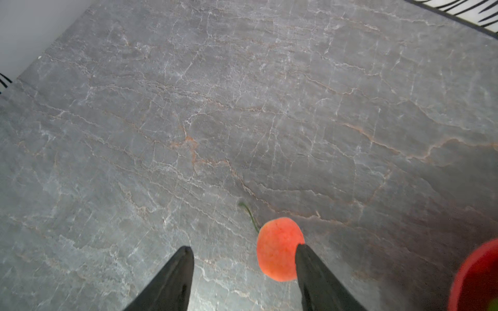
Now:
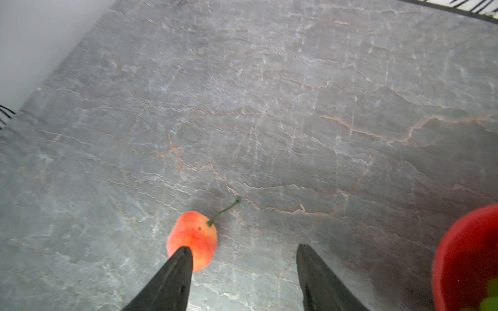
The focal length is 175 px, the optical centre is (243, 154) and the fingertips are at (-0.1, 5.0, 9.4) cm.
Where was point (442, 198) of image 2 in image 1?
[453, 218]
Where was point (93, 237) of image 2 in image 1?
[100, 223]
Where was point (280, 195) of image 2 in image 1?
[296, 199]
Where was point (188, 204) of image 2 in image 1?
[201, 199]
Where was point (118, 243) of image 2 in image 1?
[127, 232]
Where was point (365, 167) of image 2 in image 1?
[383, 180]
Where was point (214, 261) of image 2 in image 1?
[227, 258]
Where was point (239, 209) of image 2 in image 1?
[254, 209]
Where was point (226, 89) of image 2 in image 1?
[247, 83]
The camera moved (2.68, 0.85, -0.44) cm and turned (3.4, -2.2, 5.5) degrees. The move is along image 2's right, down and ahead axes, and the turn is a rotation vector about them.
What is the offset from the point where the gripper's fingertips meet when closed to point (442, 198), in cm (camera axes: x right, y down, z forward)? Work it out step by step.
Match in image 1: (453, 218)
Lens distortion: small
Corrected for the turn = (453, 218) rotated by (-3.4, 2.2, -5.5) degrees = (481, 211)
Disparity in x = 481 - 442 = 39 px
Pixels from centre = 481 - 243 = 238 px
Depth = (focal length · move right - pixels from centre · move ahead) / disparity = (175 · 2.68 - 238 · (-0.44)) / 39 = (469 - (-104.72)) / 39 = 573.72 / 39 = 14.7 cm
Right of the camera ≈ 16.8 cm
Down from the camera ≈ 3.4 cm
From the fingertips = (right, down, depth) - fingertips = (16.8, 3.4, 14.7) - (-0.1, 5.0, 9.4) = (16.9, -1.6, 5.3) cm
Between the fingers? no
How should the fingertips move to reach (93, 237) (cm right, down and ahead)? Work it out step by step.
Match in image 1: (100, 223)
Lens distortion: small
Corrected for the turn = (100, 223) rotated by (-3.4, 2.2, -5.5) degrees = (115, 246)
Disparity in x = 115 - 93 = 22 px
Pixels from centre = 115 - 243 = -128 px
Depth = (focal length · move right - pixels from centre · move ahead) / disparity = (175 · 2.68 - (-128) · (-0.44)) / 22 = (469 - 56.32) / 22 = 412.68 / 22 = 18.8 cm
Right of the camera ≈ -16.1 cm
Down from the camera ≈ 8.3 cm
From the fingertips = (right, down, depth) - fingertips = (-16.1, 8.3, 18.8) - (-0.1, 5.0, 9.4) = (-16.0, 3.3, 9.4) cm
Between the fingers? no
